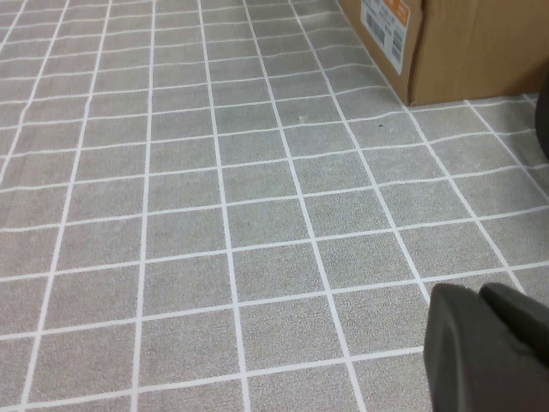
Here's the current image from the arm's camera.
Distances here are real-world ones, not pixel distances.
The straight-line distance between pixel <364, 108> and pixel <504, 235> is 15.2 centimetres.
Pixel <94, 316> lies at a distance from pixel <171, 149> of about 14.4 centimetres.
Pixel <94, 316> appears at a camera distance of 26.7 centimetres.
Pixel <171, 149> is at a depth of 37.0 centimetres.
Judging by eye, pixel <33, 155> is 37.0 centimetres from the camera.
Relative to the camera, pixel <504, 235> sits at a depth of 29.7 centimetres.
